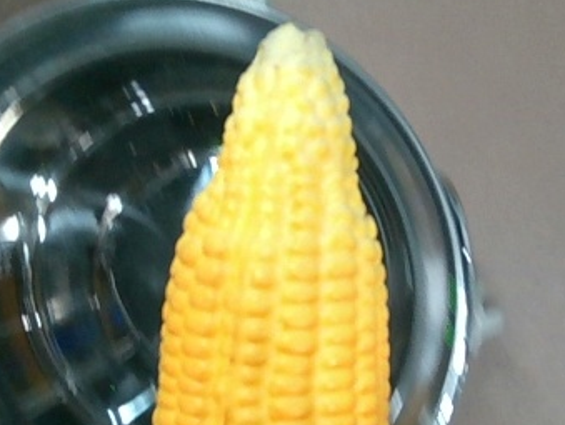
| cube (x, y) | Not in frame. |
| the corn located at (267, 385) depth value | 4.2 in. |
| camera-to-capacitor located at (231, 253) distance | No capacitor in view. |
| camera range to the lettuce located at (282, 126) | Lettuce not visible. |
